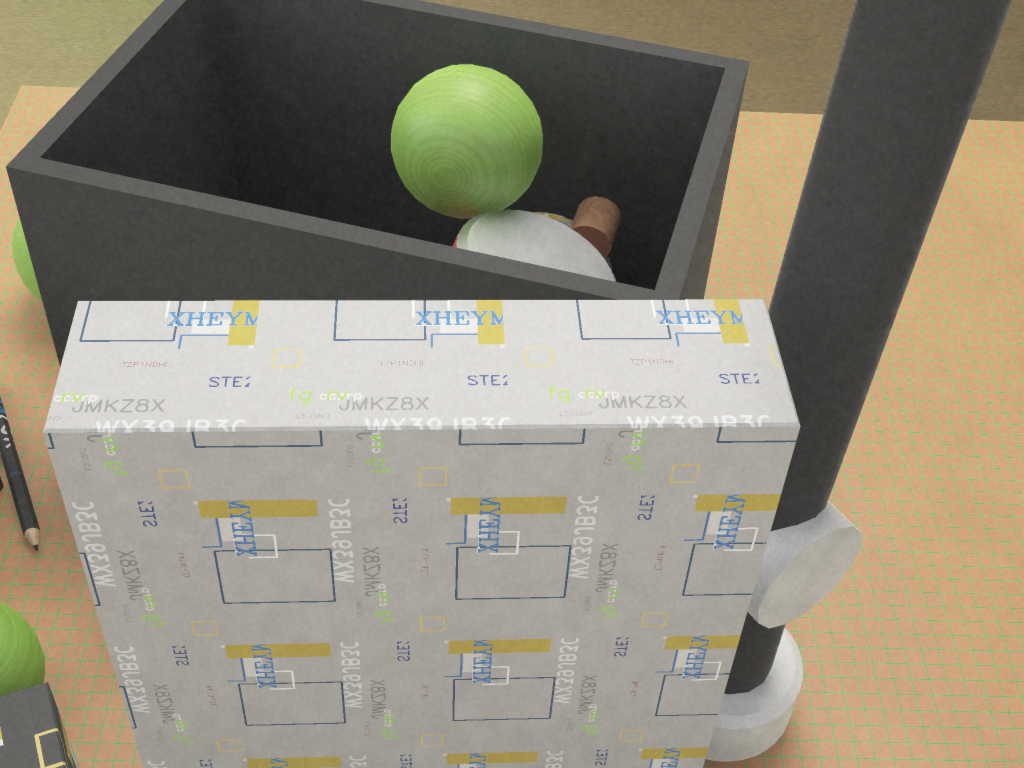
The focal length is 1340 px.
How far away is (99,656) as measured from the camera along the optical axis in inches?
24.06

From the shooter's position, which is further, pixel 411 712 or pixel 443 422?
pixel 411 712

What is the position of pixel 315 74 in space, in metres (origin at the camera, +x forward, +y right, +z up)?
(0.744, -0.109, 0.172)

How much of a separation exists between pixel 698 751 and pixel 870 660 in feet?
0.56

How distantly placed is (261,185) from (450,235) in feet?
0.40

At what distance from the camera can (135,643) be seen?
0.42 m

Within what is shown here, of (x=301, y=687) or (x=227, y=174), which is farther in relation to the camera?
(x=227, y=174)

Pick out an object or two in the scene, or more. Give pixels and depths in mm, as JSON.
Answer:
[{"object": "box", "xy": [422, 524], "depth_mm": 388}]

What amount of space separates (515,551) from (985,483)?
39.9cm

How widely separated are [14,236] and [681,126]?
36.9 cm

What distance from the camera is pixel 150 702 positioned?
447 millimetres

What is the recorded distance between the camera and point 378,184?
785 millimetres

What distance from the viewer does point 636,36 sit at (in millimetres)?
2287

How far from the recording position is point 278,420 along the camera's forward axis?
35.9 cm

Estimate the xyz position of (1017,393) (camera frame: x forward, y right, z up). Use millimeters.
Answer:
(759, 287, -5)

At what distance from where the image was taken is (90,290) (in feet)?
2.06

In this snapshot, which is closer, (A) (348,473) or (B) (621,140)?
(A) (348,473)

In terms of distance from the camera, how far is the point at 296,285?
1.932 feet
